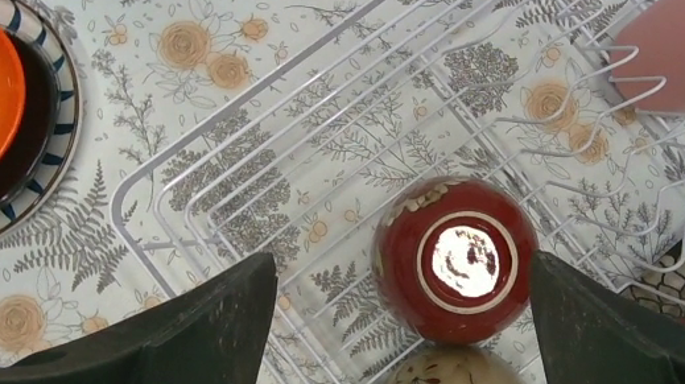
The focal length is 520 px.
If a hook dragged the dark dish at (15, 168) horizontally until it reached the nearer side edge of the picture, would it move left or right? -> left
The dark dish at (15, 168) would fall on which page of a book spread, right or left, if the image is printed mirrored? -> right
